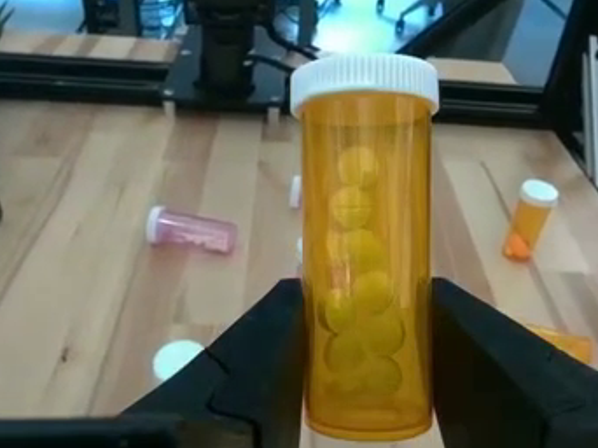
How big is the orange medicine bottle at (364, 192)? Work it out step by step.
Actual size ≈ 6.2 cm
Edges: (364, 55), (364, 440)
Apparent size = 440 - 55 = 385 px
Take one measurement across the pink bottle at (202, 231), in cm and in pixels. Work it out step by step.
Actual size ≈ 6.4 cm
Edges: (148, 224), (234, 236)
Apparent size = sqrt((234 - 148)^2 + (236 - 224)^2) = 87 px
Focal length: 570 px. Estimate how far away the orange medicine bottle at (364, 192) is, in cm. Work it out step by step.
Distance from the camera = focal length * actual size / apparent size = 570 * 6.2 / 385 = 9.2 cm
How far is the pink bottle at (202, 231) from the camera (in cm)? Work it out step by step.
Distance from the camera = focal length * actual size / apparent size = 570 * 6.4 / 87 = 41.9 cm
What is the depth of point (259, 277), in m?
0.405
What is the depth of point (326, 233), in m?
0.097
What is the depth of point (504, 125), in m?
0.621
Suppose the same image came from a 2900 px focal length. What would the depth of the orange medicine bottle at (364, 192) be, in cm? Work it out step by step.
Distance from the camera = focal length * actual size / apparent size = 2900 * 6.2 / 385 = 46.7 cm
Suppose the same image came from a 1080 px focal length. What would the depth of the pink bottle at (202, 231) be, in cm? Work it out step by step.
Distance from the camera = focal length * actual size / apparent size = 1080 * 6.4 / 87 = 79.4 cm
